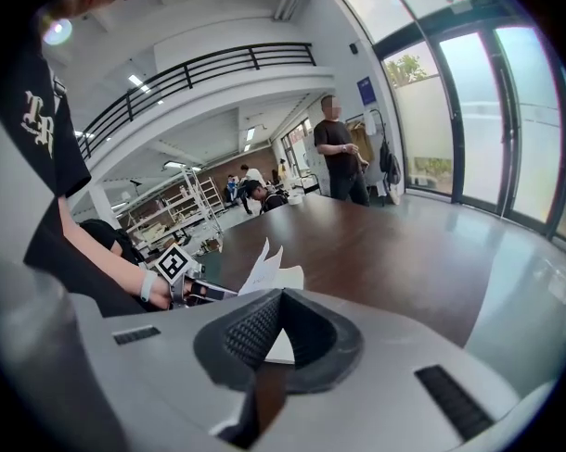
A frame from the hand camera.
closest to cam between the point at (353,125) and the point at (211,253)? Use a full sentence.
Of the point at (211,253) and the point at (353,125), the one nearer the lens is the point at (353,125).
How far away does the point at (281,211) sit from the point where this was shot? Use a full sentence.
In this image, the depth of the point at (281,211) is roughly 3.4 feet.
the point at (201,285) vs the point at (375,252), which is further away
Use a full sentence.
For the point at (201,285) versus the point at (375,252), the deeper object is the point at (375,252).
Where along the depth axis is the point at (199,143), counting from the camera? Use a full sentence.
By my estimate, the point at (199,143) is 11.8 feet from the camera.
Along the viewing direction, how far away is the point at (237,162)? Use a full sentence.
From the lens, the point at (237,162) is about 16.6 feet away.
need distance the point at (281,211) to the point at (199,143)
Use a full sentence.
The point at (199,143) lies at a distance from the point at (281,211) of about 14.4 feet.
